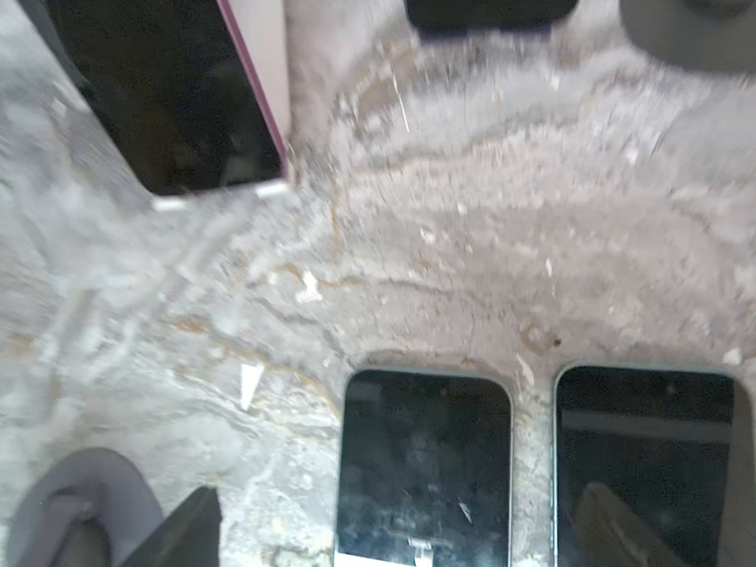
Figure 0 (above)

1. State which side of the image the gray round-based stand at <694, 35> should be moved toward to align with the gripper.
Left
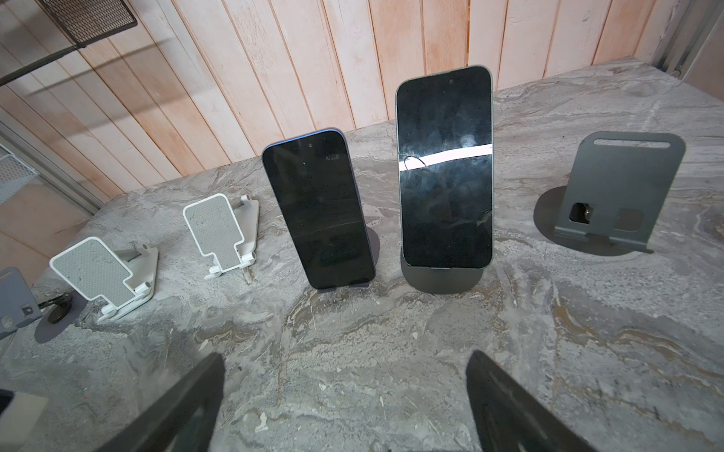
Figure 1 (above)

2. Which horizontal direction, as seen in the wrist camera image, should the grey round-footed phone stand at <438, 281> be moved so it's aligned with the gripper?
Left
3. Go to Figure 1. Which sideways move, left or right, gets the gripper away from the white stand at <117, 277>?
Right
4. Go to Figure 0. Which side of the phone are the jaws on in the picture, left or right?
Left
